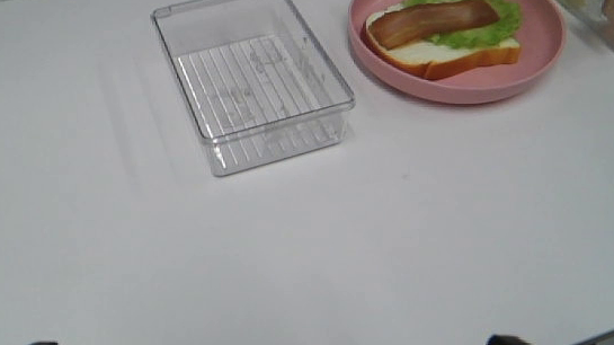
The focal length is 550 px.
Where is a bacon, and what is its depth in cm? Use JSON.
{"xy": [418, 21], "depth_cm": 54.5}
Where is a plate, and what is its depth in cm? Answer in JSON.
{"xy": [541, 33], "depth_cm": 56.2}
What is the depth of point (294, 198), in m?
0.464
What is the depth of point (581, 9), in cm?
59.9
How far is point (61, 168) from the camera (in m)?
0.487
